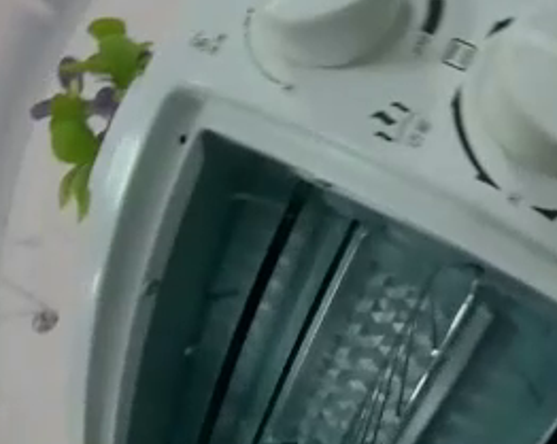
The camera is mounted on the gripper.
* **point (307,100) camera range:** 8.2 centimetres.
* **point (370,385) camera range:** 30.5 centimetres.
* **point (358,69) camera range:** 7.7 centimetres.
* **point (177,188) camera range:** 11.0 centimetres.
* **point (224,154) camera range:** 11.6 centimetres.
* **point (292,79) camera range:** 8.4 centimetres.
